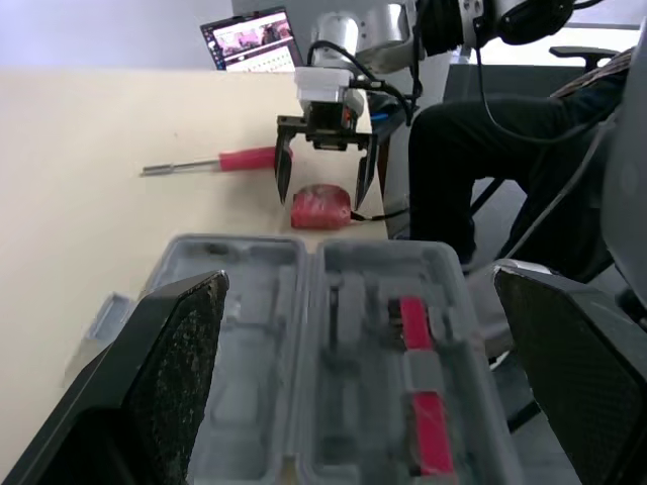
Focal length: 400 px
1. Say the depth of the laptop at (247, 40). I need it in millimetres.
about 935 mm
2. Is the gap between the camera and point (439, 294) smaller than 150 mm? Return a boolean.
false
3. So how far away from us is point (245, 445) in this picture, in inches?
about 8.7 in
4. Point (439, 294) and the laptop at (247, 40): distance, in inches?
about 34.1 in
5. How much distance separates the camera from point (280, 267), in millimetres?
about 323 mm
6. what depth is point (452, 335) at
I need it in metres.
about 0.273 m
